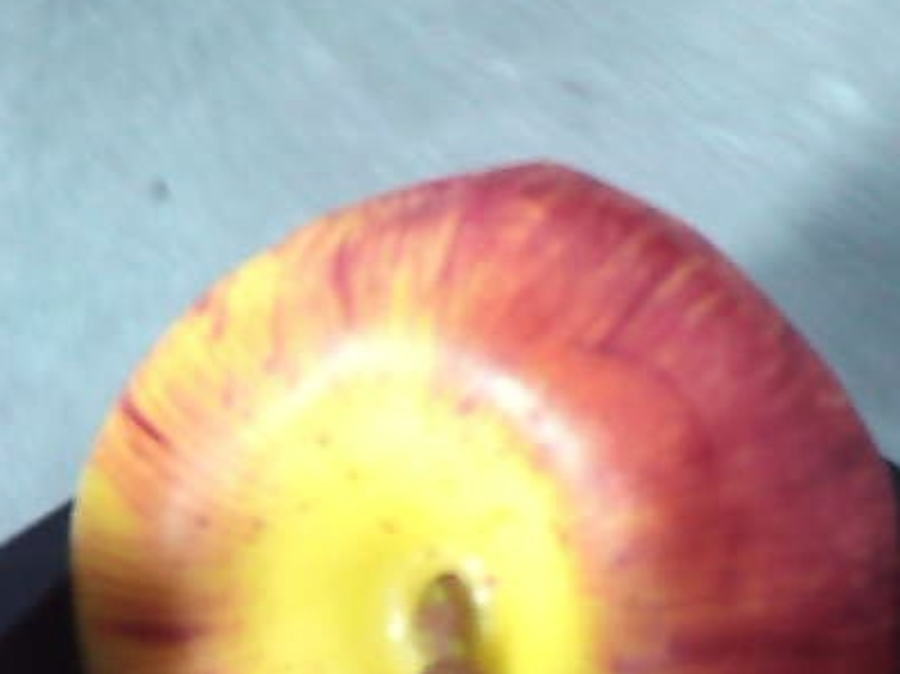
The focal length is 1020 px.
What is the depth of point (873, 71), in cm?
26.6
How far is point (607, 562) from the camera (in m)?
0.071
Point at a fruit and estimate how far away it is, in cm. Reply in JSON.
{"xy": [498, 478], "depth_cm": 7.4}
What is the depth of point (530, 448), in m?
0.074
